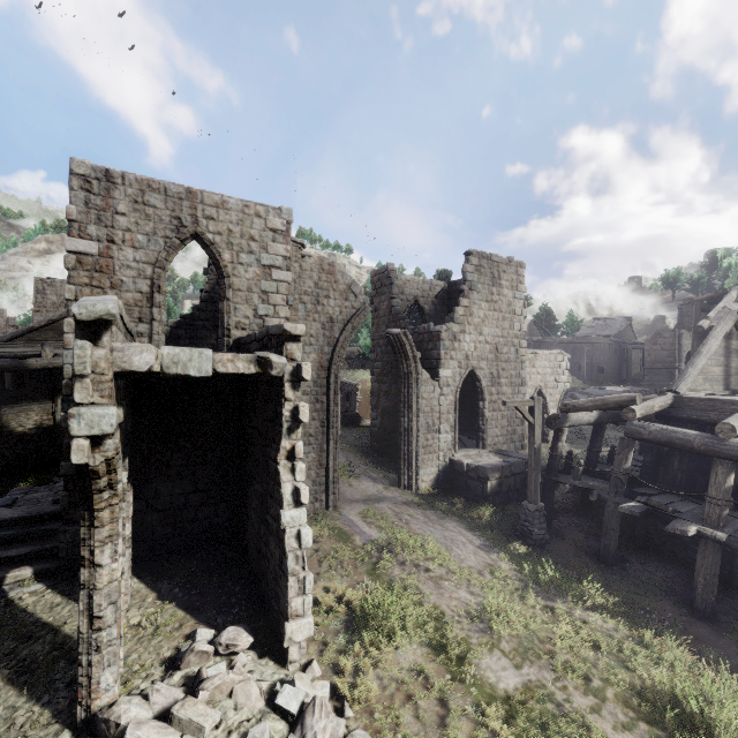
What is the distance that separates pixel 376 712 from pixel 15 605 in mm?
8782

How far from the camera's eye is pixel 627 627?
8484 millimetres

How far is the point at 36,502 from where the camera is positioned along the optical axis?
11.8 metres

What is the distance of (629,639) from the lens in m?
8.09

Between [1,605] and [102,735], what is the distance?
5.66 meters

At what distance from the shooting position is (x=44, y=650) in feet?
24.3

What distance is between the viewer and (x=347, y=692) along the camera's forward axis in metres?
6.46

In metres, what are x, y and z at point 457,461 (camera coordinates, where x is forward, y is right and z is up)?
(16.09, 3.85, -4.05)

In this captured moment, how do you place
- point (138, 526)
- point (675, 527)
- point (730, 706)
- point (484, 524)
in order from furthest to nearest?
point (484, 524) > point (138, 526) > point (675, 527) > point (730, 706)

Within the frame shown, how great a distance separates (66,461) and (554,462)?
1495 cm

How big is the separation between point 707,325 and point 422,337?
57.1 feet

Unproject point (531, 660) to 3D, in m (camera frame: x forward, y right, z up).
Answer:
(7.45, 3.27, -5.88)

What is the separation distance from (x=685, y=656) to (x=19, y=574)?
1565 cm

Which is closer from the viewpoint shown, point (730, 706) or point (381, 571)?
point (730, 706)

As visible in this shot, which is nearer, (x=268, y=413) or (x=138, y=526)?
(x=268, y=413)

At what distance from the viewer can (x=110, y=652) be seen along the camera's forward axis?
19.7 feet

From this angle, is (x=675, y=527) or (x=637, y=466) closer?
(x=675, y=527)

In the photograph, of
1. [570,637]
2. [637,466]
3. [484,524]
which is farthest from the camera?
[637,466]

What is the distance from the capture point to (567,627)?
836cm

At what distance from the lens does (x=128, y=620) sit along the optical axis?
816 cm

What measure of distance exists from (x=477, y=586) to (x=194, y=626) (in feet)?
22.5

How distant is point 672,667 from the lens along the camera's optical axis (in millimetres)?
7508

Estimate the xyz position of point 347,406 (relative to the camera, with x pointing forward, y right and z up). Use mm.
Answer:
(29391, -1699, -2985)
